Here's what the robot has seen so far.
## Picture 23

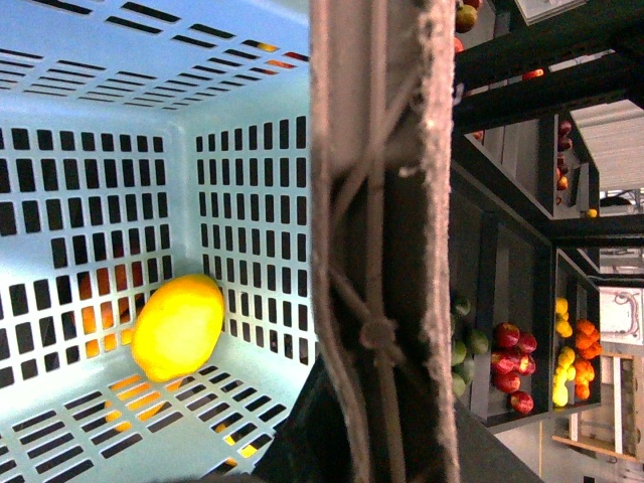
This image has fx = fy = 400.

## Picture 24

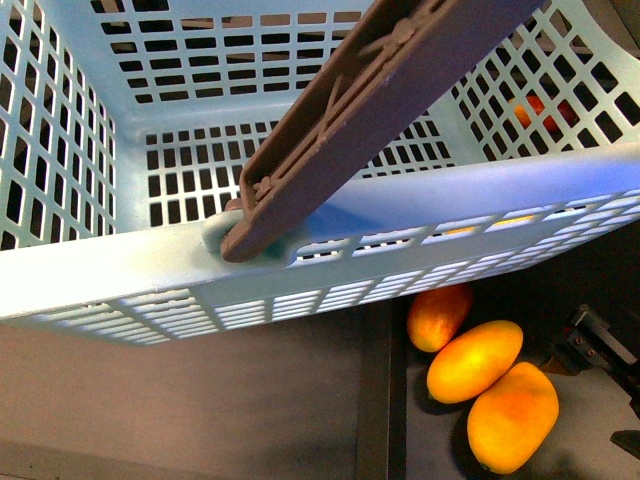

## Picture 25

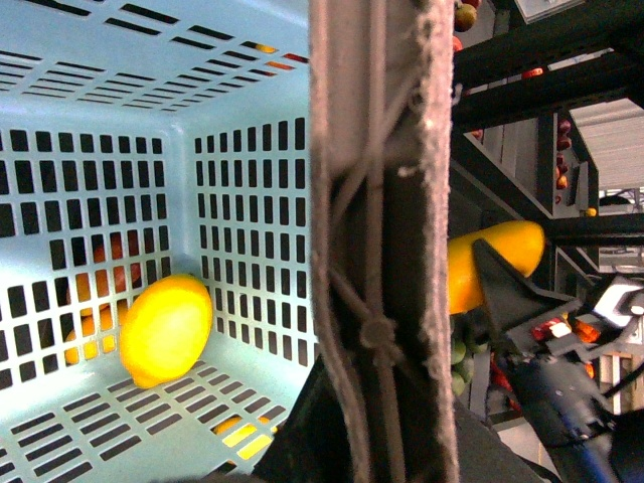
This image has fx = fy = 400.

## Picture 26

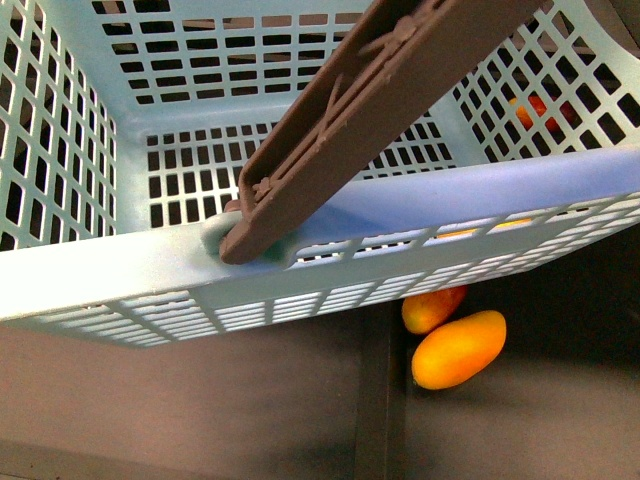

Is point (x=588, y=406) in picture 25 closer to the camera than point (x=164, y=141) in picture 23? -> Yes
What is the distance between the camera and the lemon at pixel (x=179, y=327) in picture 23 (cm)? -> 29.4 centimeters
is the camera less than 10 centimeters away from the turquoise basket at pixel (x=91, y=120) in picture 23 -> No
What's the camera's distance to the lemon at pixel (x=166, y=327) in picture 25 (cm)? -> 29.5 centimeters
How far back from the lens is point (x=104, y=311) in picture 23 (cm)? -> 29.8 centimeters
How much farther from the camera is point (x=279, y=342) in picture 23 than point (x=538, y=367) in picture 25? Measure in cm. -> 4.5 centimeters
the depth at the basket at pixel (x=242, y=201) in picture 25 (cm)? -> 30.1 centimeters
